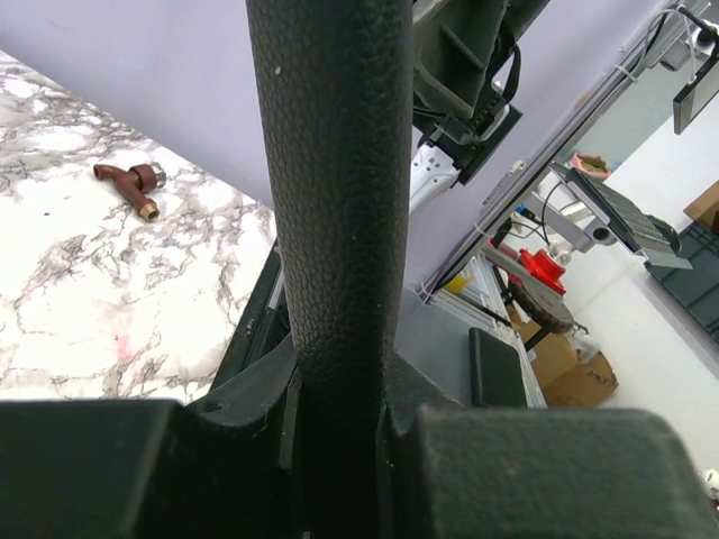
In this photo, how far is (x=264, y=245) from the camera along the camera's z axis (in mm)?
720

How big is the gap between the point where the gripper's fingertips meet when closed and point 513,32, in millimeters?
259

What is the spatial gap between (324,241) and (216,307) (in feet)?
1.719

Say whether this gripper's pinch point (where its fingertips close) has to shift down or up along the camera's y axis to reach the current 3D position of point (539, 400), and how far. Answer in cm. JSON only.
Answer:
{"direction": "down", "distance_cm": 22.3}

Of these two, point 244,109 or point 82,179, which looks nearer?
point 82,179

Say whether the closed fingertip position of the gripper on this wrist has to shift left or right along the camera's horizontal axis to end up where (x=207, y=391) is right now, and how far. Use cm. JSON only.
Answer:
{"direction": "left", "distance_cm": 15.8}

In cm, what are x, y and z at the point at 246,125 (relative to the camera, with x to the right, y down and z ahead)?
(-20.4, -26.3, 77.1)

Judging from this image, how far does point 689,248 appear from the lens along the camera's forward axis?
7.412 ft

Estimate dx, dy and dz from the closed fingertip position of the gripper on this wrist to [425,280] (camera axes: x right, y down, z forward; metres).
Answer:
(0.136, -0.008, 0.760)

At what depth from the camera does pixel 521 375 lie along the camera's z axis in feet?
2.709

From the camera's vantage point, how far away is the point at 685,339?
2.107 m

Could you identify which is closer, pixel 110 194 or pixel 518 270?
pixel 110 194

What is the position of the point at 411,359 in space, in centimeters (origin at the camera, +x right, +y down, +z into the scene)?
(8.1, 14.0, 72.4)

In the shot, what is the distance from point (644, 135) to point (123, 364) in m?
3.525

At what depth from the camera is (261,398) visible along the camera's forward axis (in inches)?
3.11

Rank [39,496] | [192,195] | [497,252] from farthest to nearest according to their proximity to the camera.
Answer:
[497,252]
[192,195]
[39,496]

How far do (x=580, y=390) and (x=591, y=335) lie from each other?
0.519m

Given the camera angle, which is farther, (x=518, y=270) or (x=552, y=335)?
(x=552, y=335)

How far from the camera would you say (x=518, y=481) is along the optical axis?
0.103 ft

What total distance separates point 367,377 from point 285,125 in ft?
0.164

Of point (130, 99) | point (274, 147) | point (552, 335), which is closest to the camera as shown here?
point (274, 147)

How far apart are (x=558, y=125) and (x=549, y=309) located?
1.164 metres

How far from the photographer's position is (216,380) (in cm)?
48.0

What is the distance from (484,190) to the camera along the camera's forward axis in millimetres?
809

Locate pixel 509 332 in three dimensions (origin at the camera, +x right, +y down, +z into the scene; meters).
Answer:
(0.341, 0.134, 1.019)

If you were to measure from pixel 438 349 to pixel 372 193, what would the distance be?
0.757m

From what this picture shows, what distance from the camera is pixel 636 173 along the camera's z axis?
114.68 inches
